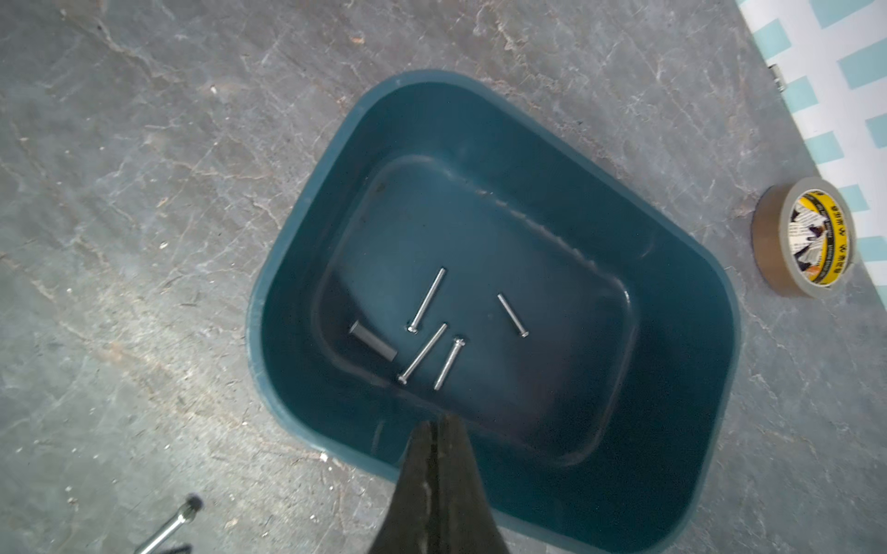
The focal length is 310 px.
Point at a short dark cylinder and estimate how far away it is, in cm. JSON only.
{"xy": [371, 340], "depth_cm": 19.0}
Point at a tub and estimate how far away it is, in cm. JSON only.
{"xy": [683, 307], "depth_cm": 20.6}
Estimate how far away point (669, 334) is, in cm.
21.2
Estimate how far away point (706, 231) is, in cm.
27.2
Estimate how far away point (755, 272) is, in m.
0.28
